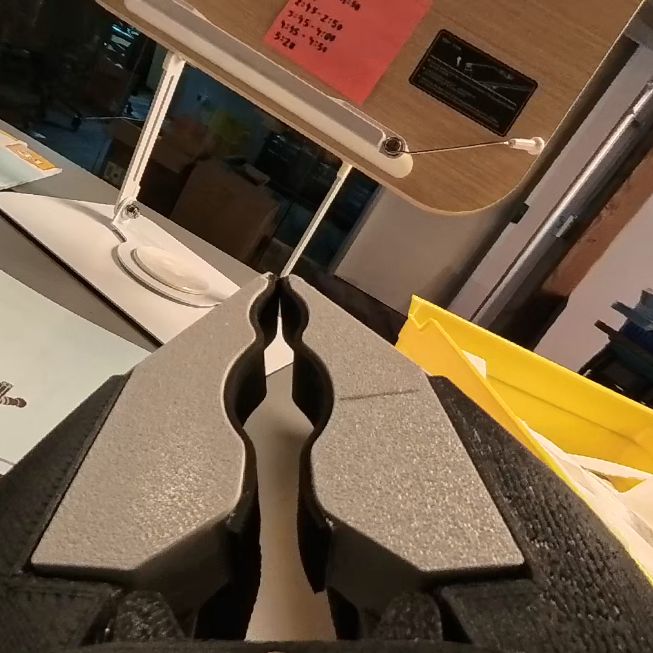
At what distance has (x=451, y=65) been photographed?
1.093ft

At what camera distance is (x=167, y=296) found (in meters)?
0.359

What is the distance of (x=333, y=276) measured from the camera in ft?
13.638

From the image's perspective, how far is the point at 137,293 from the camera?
0.337m

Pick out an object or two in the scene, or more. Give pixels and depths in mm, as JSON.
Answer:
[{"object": "yellow bin", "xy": [554, 382], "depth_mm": 354}, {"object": "red sticky note", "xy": [346, 17], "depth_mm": 333}]

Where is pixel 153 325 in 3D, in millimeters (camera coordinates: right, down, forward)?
(-108, -1, 311)

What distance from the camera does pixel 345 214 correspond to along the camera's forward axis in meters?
4.162

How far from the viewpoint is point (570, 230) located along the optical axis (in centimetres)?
278.9

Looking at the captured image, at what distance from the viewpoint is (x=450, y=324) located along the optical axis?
1.052ft

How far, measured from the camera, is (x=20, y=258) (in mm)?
297

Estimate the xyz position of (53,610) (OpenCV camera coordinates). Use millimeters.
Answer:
(-32, 33, 58)
